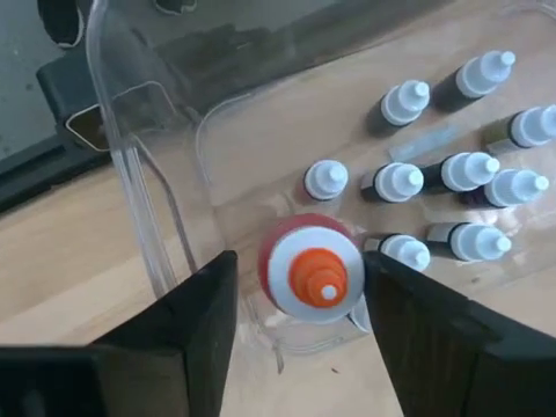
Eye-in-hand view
I want to know how far the orange food coloring bottle seen at 313,275 is from the camera.
A: 5.9 inches B: 3.7 inches C: 1.5 inches D: 2.3 inches
Answer: B: 3.7 inches
